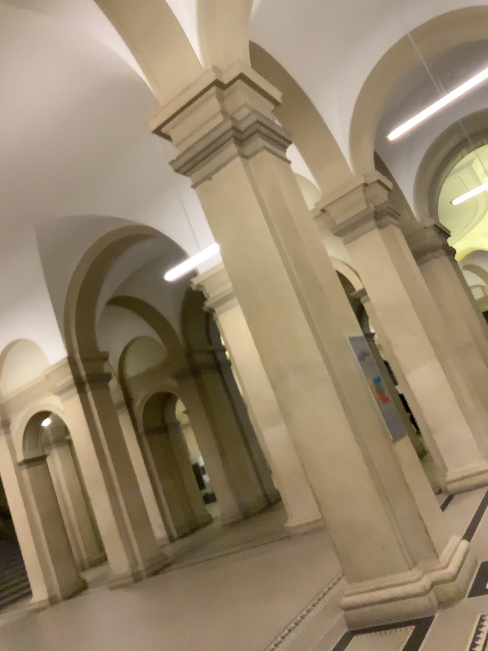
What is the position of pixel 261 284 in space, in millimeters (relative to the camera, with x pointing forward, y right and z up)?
(4715, 165, 291)

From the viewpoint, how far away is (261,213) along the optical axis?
4.77m

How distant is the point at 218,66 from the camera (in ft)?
16.0

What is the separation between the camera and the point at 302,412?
4.49 m

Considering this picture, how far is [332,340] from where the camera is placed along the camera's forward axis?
4.52 metres

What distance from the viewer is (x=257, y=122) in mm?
4980

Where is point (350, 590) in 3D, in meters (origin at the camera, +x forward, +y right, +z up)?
(4.23, 0.84, -2.10)

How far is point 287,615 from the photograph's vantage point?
4852 millimetres

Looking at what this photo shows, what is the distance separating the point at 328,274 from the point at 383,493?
6.17 ft

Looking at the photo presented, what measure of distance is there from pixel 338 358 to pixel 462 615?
1.98 meters

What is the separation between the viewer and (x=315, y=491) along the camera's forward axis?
4438 mm

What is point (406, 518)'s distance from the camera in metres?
4.20

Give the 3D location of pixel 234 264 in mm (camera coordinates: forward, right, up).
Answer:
(4871, -79, 482)

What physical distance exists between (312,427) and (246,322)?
107 cm

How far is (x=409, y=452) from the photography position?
4.57 metres
